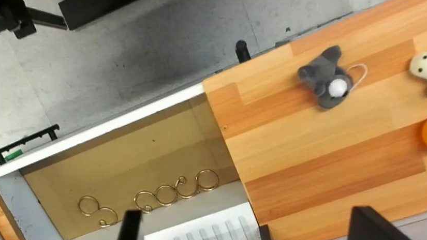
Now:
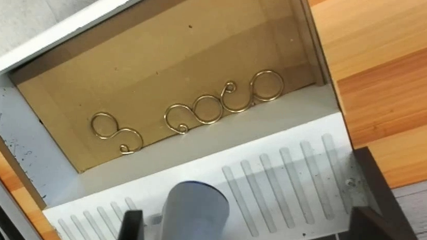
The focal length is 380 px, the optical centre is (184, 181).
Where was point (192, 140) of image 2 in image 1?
[153, 217]
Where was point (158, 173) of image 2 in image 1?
out of view
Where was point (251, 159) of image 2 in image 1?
[193, 231]
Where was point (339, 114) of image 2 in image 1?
[248, 203]
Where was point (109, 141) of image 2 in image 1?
[91, 217]
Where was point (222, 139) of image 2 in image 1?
[175, 218]
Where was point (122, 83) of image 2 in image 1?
[104, 175]
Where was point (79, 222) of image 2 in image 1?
out of view
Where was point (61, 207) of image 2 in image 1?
out of view
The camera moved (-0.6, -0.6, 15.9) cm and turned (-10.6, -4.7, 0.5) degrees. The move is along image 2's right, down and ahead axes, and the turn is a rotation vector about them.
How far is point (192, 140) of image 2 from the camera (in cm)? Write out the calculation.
Same point in image 1: (153, 217)
Lens distortion: small
Corrected for the turn = (153, 217) rotated by (10.6, 4.7, -0.5) degrees = (184, 147)
Disparity in x = 184 − 192 = -8 px, too small to triangulate
Estimated depth ≈ 42.0 cm
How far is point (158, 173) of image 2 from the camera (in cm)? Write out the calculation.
Same point in image 1: out of view, so can't triangulate
Estimated depth ≈ 37.9 cm
